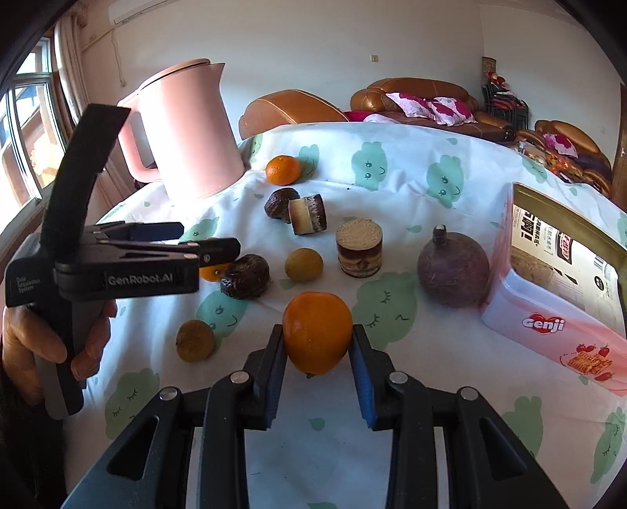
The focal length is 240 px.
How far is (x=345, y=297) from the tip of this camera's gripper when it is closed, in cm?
4.4

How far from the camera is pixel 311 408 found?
113 mm

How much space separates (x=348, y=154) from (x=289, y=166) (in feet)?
0.252

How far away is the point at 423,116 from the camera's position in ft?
5.693

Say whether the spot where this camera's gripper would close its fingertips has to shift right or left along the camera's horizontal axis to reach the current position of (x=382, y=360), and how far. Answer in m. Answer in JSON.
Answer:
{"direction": "right", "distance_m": 0.025}

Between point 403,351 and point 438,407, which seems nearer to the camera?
point 438,407

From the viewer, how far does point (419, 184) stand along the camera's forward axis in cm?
24.4

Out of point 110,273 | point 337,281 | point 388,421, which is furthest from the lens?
point 337,281

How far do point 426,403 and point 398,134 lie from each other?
11.33 inches

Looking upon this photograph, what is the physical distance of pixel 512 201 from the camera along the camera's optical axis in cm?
14.4

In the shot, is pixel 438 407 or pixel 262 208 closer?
pixel 438 407

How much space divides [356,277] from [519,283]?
0.376 feet

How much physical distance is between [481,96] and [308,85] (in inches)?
114.39

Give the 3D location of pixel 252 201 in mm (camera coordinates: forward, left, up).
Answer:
(280, 77, 84)

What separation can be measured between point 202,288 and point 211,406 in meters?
0.148

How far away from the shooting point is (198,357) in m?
0.135

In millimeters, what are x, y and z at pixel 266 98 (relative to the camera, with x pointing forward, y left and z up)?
(1073, 278, 951)

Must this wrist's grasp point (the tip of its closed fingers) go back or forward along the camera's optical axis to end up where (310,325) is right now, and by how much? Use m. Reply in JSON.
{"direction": "back", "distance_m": 0.028}

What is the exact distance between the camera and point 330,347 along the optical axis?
10.0cm

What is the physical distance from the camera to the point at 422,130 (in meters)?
0.242

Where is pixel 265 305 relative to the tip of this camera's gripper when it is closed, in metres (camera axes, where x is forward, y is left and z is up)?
(0.039, 0.037, 0.011)

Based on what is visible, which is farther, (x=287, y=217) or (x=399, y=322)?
(x=287, y=217)

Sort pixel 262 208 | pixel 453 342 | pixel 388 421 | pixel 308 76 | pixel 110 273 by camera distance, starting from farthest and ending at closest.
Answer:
pixel 308 76 > pixel 262 208 > pixel 453 342 > pixel 110 273 > pixel 388 421

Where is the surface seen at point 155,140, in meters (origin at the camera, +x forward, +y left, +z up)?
(0.257, 0.236, 0.190)

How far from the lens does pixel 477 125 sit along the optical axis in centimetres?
193.7

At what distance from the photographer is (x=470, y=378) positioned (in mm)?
107

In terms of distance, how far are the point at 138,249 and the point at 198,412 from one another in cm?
10.0
